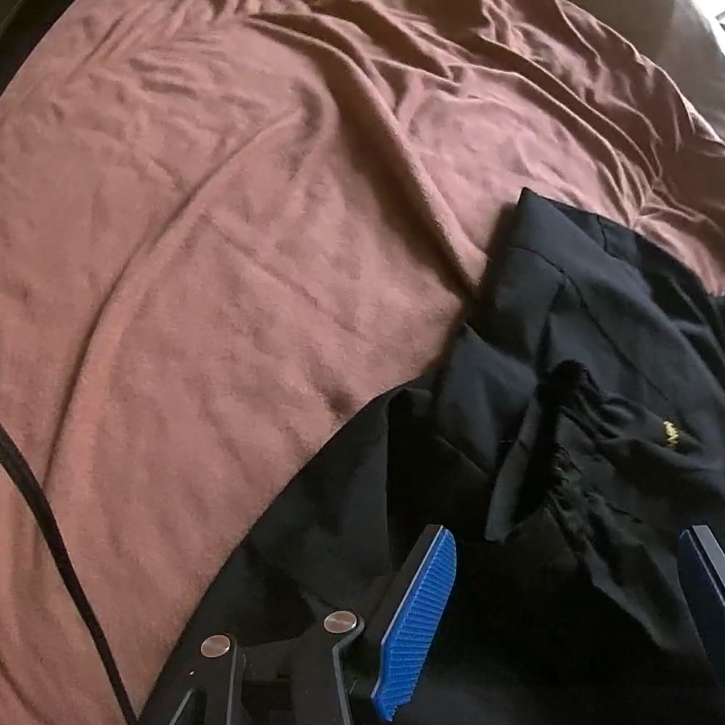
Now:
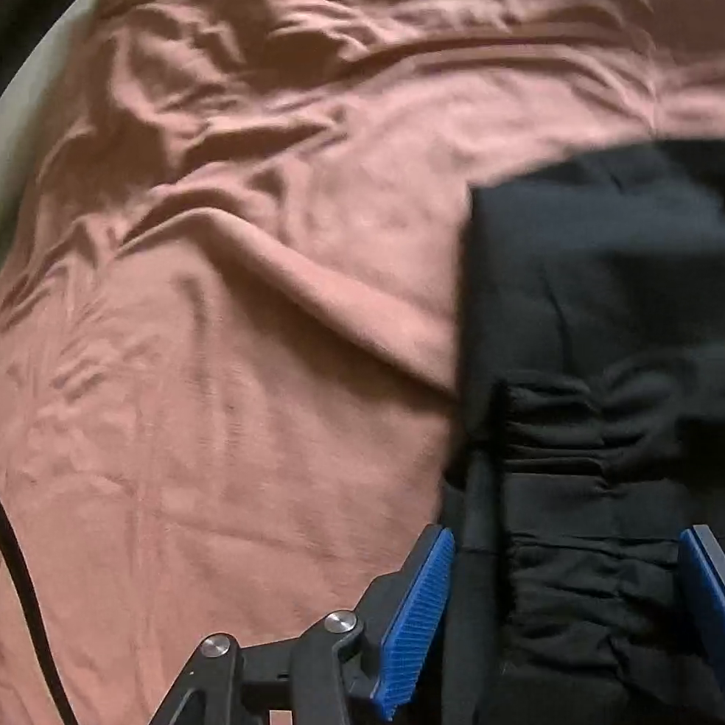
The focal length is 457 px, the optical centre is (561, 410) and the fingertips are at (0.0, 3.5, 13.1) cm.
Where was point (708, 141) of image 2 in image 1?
[662, 255]
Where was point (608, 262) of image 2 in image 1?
[591, 283]
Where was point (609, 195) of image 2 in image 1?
[600, 248]
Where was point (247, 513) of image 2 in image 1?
[295, 267]
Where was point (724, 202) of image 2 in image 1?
[652, 292]
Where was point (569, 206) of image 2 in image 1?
[580, 238]
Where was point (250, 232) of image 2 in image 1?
[379, 101]
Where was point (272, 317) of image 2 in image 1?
[369, 165]
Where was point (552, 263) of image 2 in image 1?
[566, 263]
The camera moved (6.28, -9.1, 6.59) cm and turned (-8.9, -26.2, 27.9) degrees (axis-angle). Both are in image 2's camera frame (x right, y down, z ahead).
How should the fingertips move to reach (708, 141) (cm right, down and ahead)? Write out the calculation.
Same point in image 1: (662, 255)
Lens distortion: too large to triangulate
Depth ≈ 21.4 cm
Right of the camera ≈ 8.2 cm
Down from the camera ≈ -15.2 cm
From the fingertips = (right, down, depth) - fingertips = (8.2, -15.2, 21.4) - (0.0, 3.5, 13.1) = (8.2, -18.7, 8.3) cm
Would closing now pinch that exact spot? no
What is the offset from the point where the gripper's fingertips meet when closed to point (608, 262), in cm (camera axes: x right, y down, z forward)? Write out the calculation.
Same point in image 1: (591, 283)
Lens distortion: small
Corrected for the turn = (591, 283) rotated by (8.9, 26.2, -27.9) degrees = (724, 129)
Disparity in y = 129 - 262 = -133 px
Pixels from centre = 129 - 410 = -281 px
Depth = (focal length * move down - pixels from centre * move ahead) / disparity = (457 * (-9.1) - (-281) * 6.59) / (-133) = (-4158.7 - (-1851.79)) / (-133) = -2306.91 / (-133) = 17.3 cm
Right of the camera ≈ 1.8 cm
Down from the camera ≈ -5.9 cm
From the fingertips = (right, down, depth) - fingertips = (1.8, -5.9, 17.3) - (0.0, 3.5, 13.1) = (1.8, -9.4, 4.2) cm
Would closing now pinch that exact spot? no
